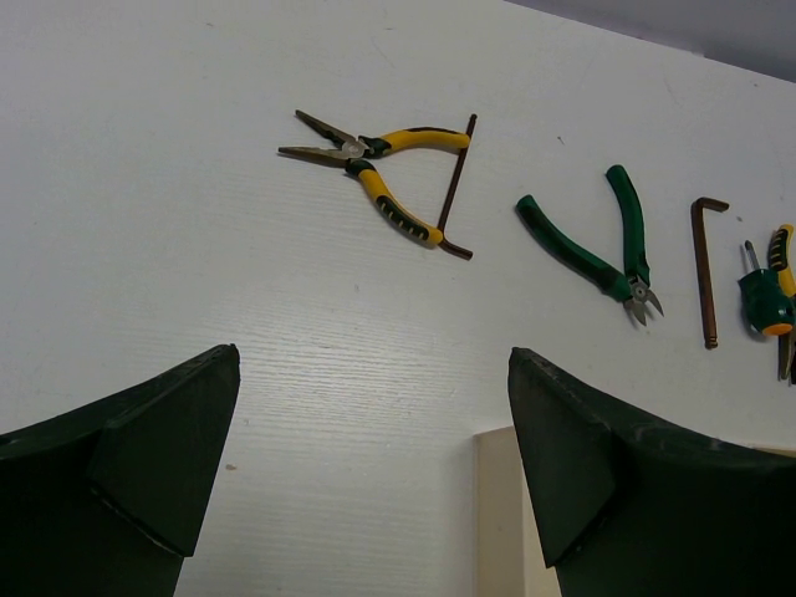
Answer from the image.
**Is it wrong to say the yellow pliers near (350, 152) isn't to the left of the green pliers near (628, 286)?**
yes

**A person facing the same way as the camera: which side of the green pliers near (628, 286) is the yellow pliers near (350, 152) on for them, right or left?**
left

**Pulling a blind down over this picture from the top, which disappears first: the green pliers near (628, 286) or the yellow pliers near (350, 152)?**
the yellow pliers

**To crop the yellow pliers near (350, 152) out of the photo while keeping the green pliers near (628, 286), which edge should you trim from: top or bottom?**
top

